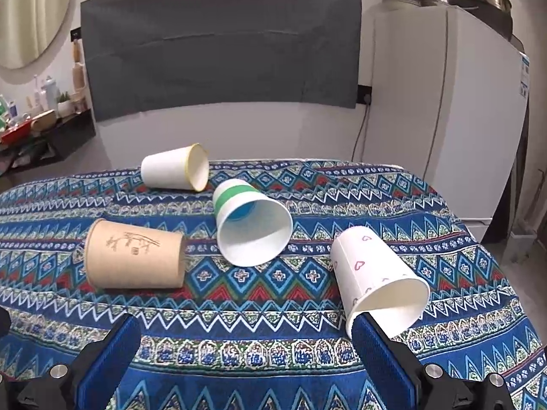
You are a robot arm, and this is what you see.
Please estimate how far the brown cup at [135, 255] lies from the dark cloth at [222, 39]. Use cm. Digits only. 97.8
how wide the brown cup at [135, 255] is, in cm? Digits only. 5.8
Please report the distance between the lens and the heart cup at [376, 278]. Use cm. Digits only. 16.7
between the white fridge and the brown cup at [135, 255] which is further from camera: white fridge
